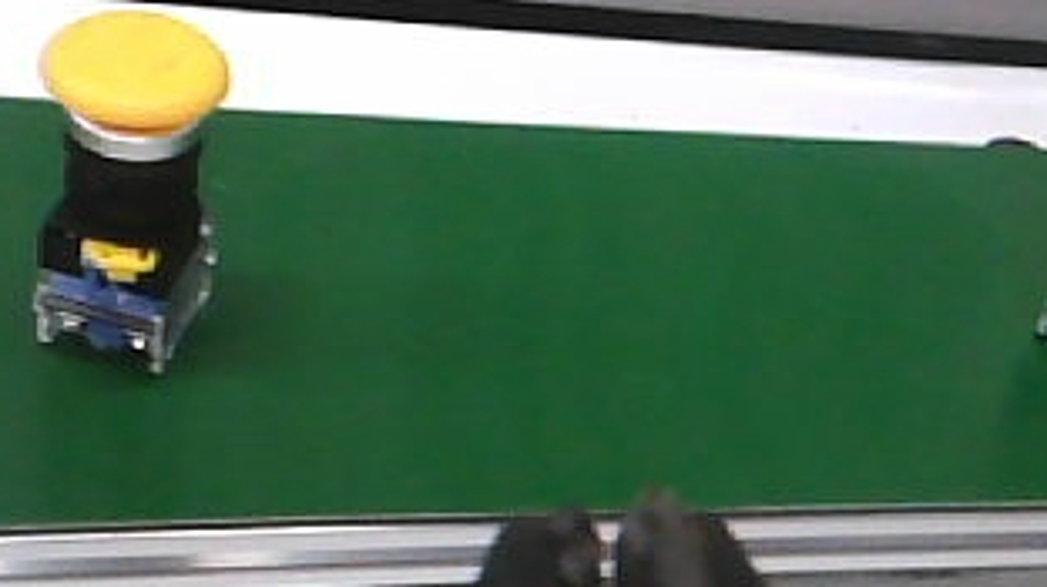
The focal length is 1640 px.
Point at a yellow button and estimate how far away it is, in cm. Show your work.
Pixel: (125, 68)
Opposite edges: (41, 72), (226, 72)
Span in pixels = 226 - 41 = 185 px
Real span ≈ 3.6 cm
Distance = focal length × real span / span in pixels = 1640 × 3.6 / 185 = 31.9 cm
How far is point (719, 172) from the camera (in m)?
0.484
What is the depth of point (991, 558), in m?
0.411
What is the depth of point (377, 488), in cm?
36.5
